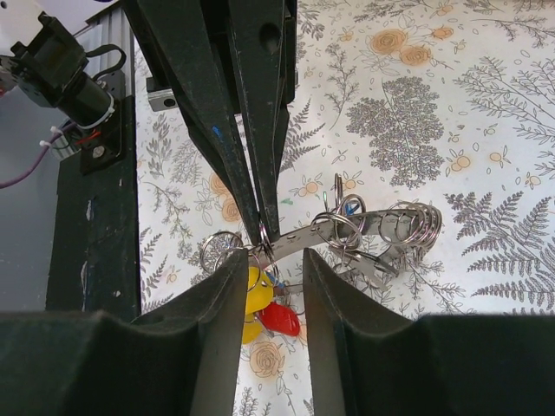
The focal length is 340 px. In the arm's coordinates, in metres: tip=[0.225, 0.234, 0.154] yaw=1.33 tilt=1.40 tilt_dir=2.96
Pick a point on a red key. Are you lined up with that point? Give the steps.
Red key: at (278, 318)
Where the gripper would land if lowered vertically: (335, 321)
Error right in the picture: about -0.038 m
Error up in the picture: about 0.000 m
Picture right, in the arm's axes = (cos(yaw), sin(yaw)) = (cos(1.33), sin(1.33)) = (0.238, 0.971)
Picture up, in the arm's axes = (-sin(yaw), cos(yaw)) = (-0.971, 0.238)
Move = error right * picture right + error up * picture up = -0.038 * (0.238, 0.971) + 0.000 * (-0.971, 0.238) = (-0.009, -0.037) m
Goal = tip + move = (0.225, 0.234) + (-0.009, -0.037) = (0.216, 0.197) m
Length of the move = sqrt((-0.009)^2 + (-0.037)^2) = 0.038 m
Lined up (within 0.02 m)? 0.038 >= 0.02, so no
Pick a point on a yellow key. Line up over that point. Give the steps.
Yellow key: at (261, 295)
Where the gripper would land if lowered vertically: (335, 321)
Error right in the picture: about -0.013 m
Error up in the picture: about -0.011 m (as if seen from straight overhead; perspective puts the point's pixel above the landing spot)
Picture right, in the arm's axes = (cos(yaw), sin(yaw)) = (cos(1.33), sin(1.33)) = (0.238, 0.971)
Picture up, in the arm's axes = (-sin(yaw), cos(yaw)) = (-0.971, 0.238)
Move = error right * picture right + error up * picture up = -0.013 * (0.238, 0.971) + (-0.011) * (-0.971, 0.238) = (0.008, -0.015) m
Goal = tip + move = (0.225, 0.234) + (0.008, -0.015) = (0.233, 0.219) m
Length of the move = sqrt(0.008^2 + (-0.015)^2) = 0.017 m
Lined up before moving (within 0.02 m)? 0.017 < 0.02, so yes
